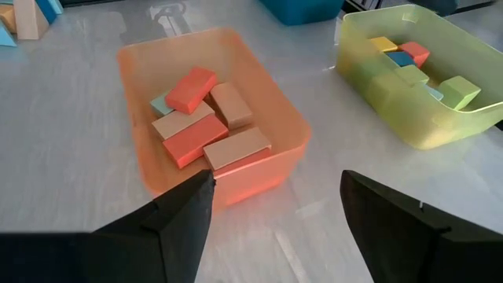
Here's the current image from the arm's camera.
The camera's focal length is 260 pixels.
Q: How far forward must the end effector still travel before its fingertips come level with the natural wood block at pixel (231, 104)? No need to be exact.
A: approximately 18 cm
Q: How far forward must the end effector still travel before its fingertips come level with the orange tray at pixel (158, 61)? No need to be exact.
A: approximately 19 cm
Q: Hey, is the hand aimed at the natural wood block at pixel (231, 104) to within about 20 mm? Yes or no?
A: no
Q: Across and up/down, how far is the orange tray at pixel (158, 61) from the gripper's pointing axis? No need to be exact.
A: left 11 cm and up 4 cm
